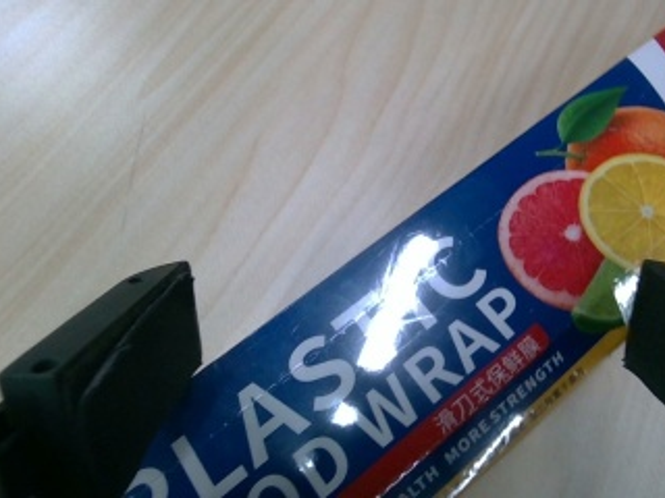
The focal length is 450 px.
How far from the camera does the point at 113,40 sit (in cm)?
17.8

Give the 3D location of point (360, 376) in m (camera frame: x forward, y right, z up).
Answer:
(0.088, 0.006, -0.025)

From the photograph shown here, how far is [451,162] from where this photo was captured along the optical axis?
6.34 inches

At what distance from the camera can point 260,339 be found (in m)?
0.09

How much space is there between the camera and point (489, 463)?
0.08 meters

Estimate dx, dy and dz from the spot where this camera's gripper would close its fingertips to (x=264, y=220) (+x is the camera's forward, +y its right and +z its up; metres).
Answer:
(0.043, -0.041, 0.017)

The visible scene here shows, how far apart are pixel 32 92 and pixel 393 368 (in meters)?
0.17

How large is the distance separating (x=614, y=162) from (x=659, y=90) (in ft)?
0.09

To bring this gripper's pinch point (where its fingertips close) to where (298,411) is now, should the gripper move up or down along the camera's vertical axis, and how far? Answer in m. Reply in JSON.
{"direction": "down", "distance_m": 0.023}

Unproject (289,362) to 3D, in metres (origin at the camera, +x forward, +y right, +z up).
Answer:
(0.089, -0.008, -0.022)

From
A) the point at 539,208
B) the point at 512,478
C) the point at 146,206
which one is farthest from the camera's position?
the point at 146,206

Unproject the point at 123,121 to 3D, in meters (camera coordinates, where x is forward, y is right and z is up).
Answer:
(0.168, -0.074, 0.046)

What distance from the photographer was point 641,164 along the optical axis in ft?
0.33

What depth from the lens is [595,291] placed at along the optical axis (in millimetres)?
92

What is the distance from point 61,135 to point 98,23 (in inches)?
1.94

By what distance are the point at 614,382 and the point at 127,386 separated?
0.463ft

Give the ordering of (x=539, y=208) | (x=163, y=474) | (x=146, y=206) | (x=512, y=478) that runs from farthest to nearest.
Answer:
(x=146, y=206)
(x=512, y=478)
(x=539, y=208)
(x=163, y=474)

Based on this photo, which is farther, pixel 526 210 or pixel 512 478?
pixel 512 478

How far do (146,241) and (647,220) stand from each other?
0.475 feet

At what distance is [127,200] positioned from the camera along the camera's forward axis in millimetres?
159

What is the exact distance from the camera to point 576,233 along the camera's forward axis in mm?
96

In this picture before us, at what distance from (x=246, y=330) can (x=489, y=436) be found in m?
0.08

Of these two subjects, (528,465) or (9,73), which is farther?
(9,73)

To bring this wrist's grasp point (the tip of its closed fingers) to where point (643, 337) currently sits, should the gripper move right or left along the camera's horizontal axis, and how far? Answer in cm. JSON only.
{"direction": "right", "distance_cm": 3.9}

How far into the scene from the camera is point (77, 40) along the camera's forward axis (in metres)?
0.18

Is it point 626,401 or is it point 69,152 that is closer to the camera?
point 626,401

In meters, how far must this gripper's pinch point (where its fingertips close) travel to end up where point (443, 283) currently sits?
0.02
